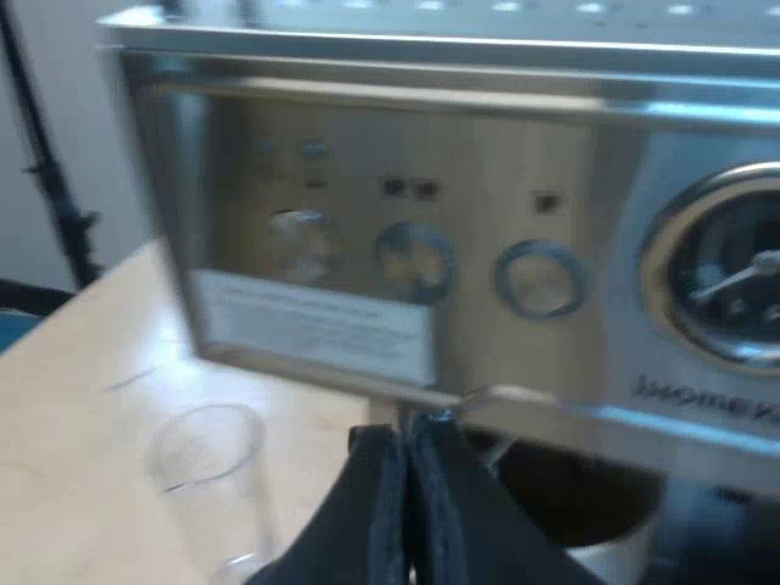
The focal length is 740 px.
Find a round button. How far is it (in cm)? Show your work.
Position in the image: (540, 277)
Endpoints: (496, 279), (584, 279)
Size in the image = 584 - 496 = 88 px
Real size ≈ 1.9 cm
Depth = focal length × real size / size in the image = 740 × 1.9 / 88 = 16.0 cm
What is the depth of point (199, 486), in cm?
34.0
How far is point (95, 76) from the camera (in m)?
1.433
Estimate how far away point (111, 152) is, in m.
1.530
